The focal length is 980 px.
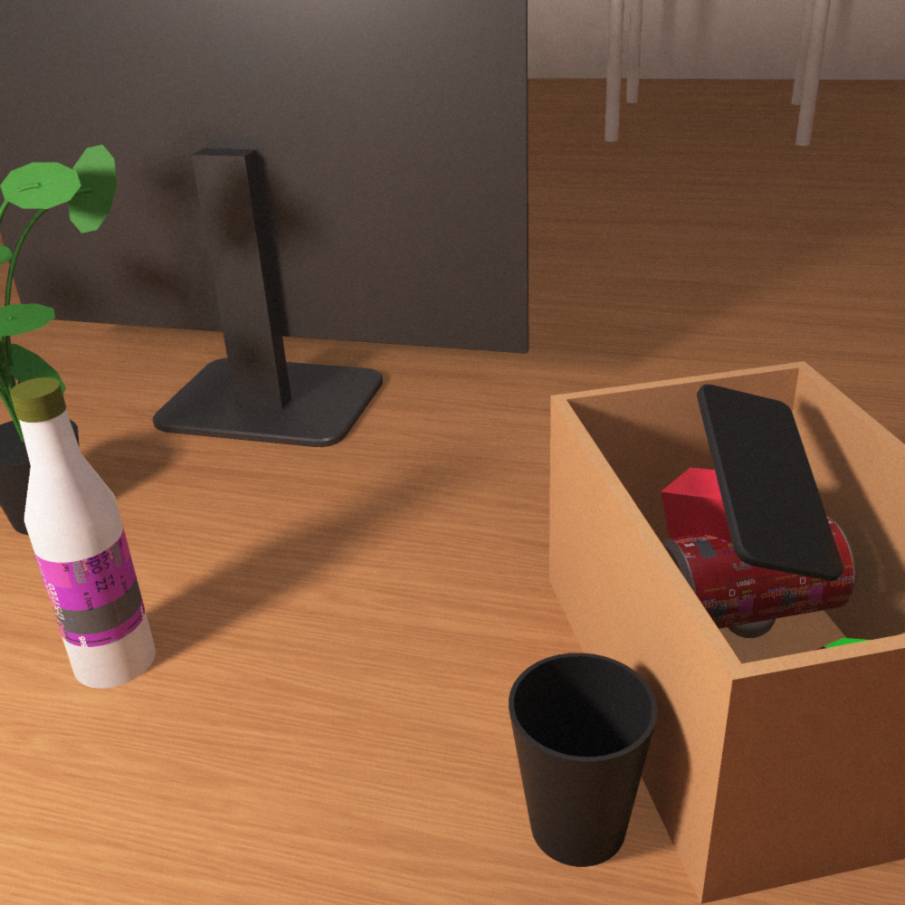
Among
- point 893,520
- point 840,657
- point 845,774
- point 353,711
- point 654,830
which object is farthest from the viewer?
point 353,711

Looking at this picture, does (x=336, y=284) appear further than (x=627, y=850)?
Yes

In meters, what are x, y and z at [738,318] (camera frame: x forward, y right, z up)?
(1.236, 0.362, 0.170)

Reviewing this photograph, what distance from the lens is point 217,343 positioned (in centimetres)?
123.9

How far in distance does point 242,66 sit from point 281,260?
0.186 metres

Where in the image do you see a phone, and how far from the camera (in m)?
[767, 484], 0.631 m

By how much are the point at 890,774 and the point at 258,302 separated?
717 mm

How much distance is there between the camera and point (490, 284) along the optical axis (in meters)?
0.949

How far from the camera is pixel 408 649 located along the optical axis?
738mm

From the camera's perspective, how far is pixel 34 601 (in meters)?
0.807

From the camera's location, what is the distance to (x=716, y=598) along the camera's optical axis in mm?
644

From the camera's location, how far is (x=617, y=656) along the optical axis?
2.102 feet

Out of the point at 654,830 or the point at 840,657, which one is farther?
the point at 654,830

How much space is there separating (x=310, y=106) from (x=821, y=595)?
61.4 cm

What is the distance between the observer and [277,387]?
41.05 inches

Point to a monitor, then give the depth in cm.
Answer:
(278,185), 95.3 cm

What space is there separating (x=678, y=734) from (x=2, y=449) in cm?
63.0

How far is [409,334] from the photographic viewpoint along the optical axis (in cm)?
99.9

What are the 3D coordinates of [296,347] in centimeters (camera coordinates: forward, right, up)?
(121.7, -19.4, 13.0)
